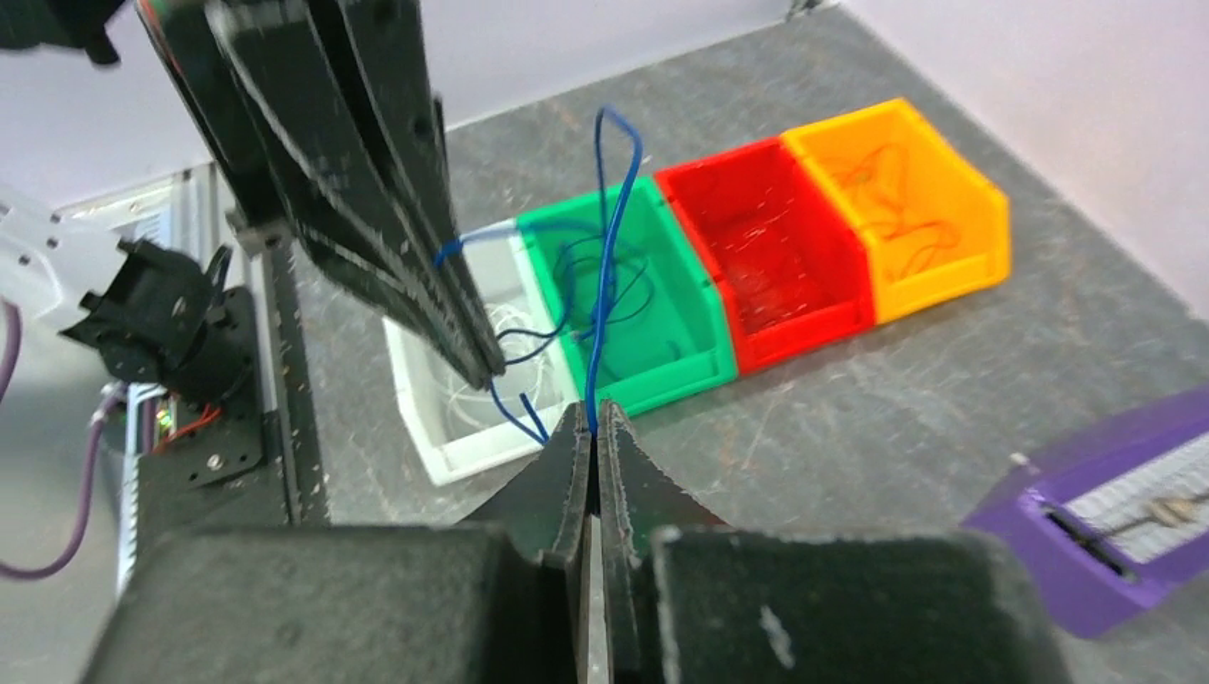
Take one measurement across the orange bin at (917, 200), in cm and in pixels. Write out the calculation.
Actual size ≈ 18.3 cm
Edge pixels: (863, 109), (959, 294)
Size in pixels = √((959 − 863)² + (294 − 109)²) = 208 px
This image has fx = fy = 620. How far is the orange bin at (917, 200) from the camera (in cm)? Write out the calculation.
Depth = focal length × actual size ÷ size in pixels = 620 × 18.3 ÷ 208 = 54.5 cm
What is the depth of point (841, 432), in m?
0.472
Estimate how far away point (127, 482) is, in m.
0.502
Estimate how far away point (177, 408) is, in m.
0.521
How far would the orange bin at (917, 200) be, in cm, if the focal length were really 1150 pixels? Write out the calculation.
Depth = focal length × actual size ÷ size in pixels = 1150 × 18.3 ÷ 208 = 101.2 cm
